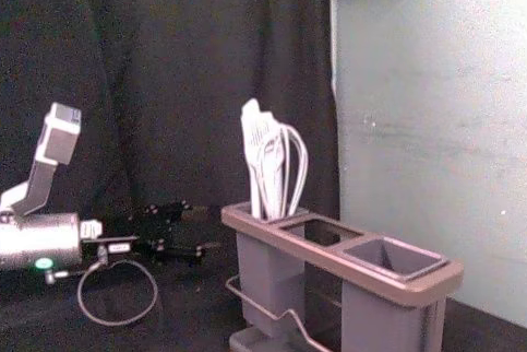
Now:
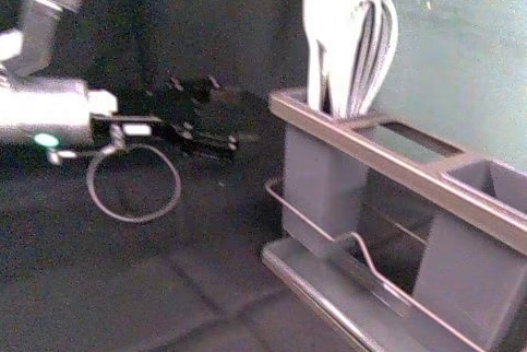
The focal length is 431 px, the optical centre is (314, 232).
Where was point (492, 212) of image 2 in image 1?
[371, 275]
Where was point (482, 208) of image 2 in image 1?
[365, 273]
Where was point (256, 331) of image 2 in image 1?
out of view
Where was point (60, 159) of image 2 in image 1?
[55, 278]
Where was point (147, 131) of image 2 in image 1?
[127, 248]
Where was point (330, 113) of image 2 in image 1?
[266, 218]
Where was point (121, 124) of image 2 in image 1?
[106, 244]
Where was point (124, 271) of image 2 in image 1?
out of view
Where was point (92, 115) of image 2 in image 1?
[81, 239]
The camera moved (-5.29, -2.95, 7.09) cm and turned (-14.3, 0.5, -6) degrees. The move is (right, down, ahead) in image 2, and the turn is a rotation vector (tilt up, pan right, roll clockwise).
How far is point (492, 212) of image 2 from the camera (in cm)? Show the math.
Match in image 1: (371, 275)
Lens distortion: small
With the camera's turn undone = (371, 275) rotated by (14.3, -0.5, 6) degrees = (368, 173)
Shift in x = 368 - 492 = -124 px
Pixels from centre = 368 - 314 = 54 px
Depth = (focal length · move right - pixels from centre · move ahead) / shift = (431 · (-5.29) - 54 · 7.09) / (-124) = (-2279.99 - 382.86) / (-124) = -2662.85 / (-124) = 21.5 cm
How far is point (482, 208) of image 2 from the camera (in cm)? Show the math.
Match in image 1: (365, 273)
Lens distortion: small
With the camera's turn undone = (365, 273) rotated by (14.3, -0.5, 6) degrees = (363, 170)
Shift in x = 363 - 482 = -119 px
Pixels from centre = 363 - 314 = 49 px
Depth = (focal length · move right - pixels from centre · move ahead) / shift = (431 · (-5.29) - 49 · 7.09) / (-119) = (-2279.99 - 347.41) / (-119) = -2627.4 / (-119) = 22.1 cm
